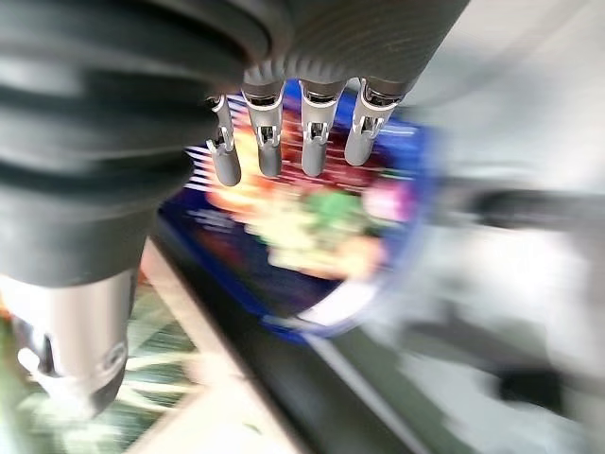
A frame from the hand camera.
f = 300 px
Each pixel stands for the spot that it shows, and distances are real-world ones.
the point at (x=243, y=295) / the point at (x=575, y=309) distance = 60 cm
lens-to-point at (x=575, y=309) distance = 54 cm
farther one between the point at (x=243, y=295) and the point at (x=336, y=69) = the point at (x=243, y=295)
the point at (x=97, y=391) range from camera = 8 cm
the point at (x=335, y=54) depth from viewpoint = 8 cm
